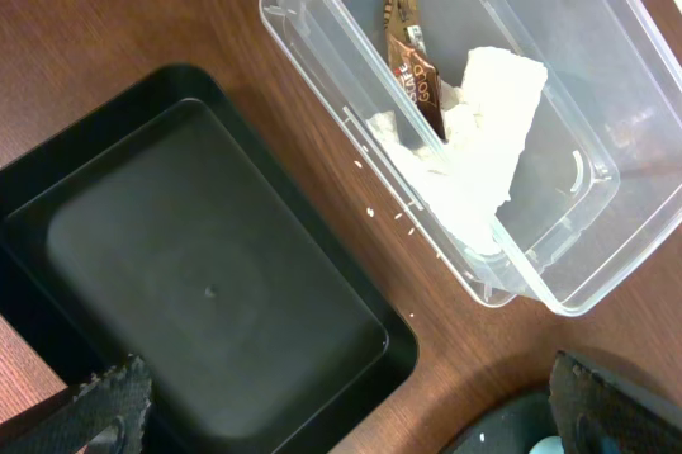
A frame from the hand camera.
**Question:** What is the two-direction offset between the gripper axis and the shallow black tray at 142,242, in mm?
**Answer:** Left 153 mm, down 67 mm

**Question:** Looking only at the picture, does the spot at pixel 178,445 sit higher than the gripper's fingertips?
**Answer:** No

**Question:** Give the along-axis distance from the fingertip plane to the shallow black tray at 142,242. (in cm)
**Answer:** Around 19.2 cm

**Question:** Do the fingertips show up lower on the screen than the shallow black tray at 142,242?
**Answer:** Yes

